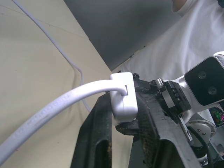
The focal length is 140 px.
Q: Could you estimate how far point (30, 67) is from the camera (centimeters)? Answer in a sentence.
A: It's 22.4 cm away.
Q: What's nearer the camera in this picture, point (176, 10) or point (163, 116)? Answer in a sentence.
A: Point (163, 116) is the nearer one.
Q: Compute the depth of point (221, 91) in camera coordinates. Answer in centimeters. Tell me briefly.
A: 12.8 cm.
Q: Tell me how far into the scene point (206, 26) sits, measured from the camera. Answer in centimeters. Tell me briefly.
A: Looks like 47.8 cm.
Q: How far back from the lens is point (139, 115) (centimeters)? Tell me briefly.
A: Approximately 7.8 cm.
